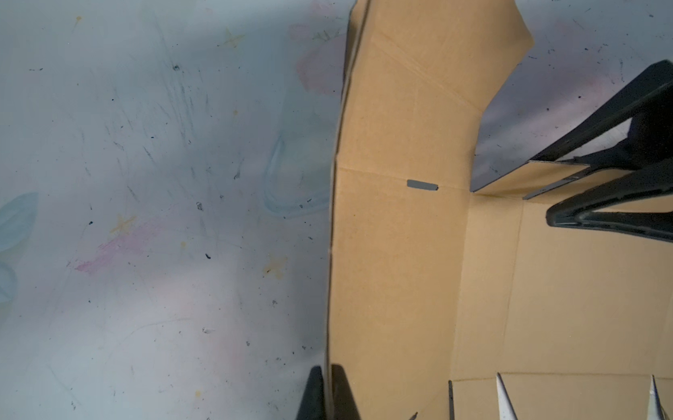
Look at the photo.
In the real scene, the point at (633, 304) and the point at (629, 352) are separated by 0.041 m, point to point.
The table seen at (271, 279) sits 0.238 m from the camera.
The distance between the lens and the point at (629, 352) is 0.253 m.
